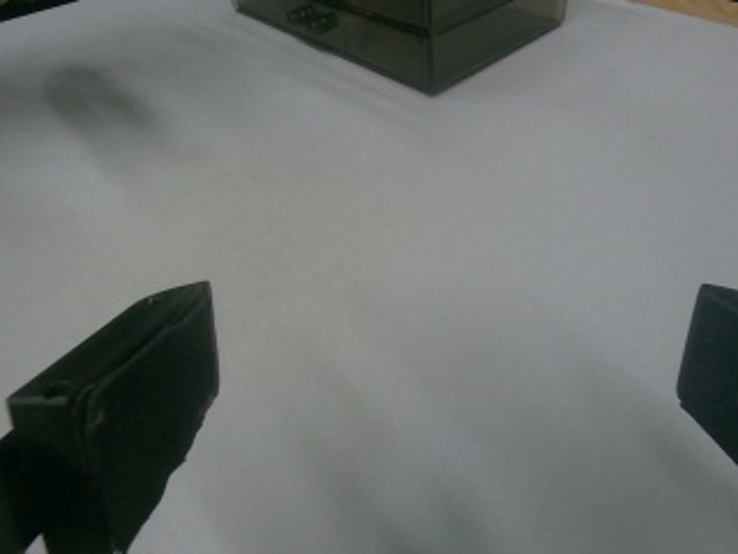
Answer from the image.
<question>camera to the surface at <610, 130> distance pls
A rough figure will do. Answer in a sentence.</question>
<answer>It's 254 millimetres away.</answer>
<question>Is the distance from the camera to the surface at <621, 354> greater than the distance to the surface at <95, 231>? Return a boolean.</question>
<answer>false</answer>
<question>Based on this photo, what's the distance between the surface at <123, 199> and the surface at <95, 231>? A rough figure will do. Tell me briefly.</question>
<answer>Just about 24 millimetres.</answer>
<question>Which one's nearer, the surface at <623, 345> or the surface at <517, 264>? Tell me briefly.</question>
<answer>Going with the surface at <623, 345>.</answer>
<question>The surface at <127, 294> to the surface at <621, 354>, how far? A rough figure will do. Tell me briefly.</question>
<answer>Estimated: 194 millimetres.</answer>
<question>Could you estimate how far the surface at <127, 294> is from the camera? A rough figure will do. Answer in a sentence.</question>
<answer>That's 215 millimetres.</answer>
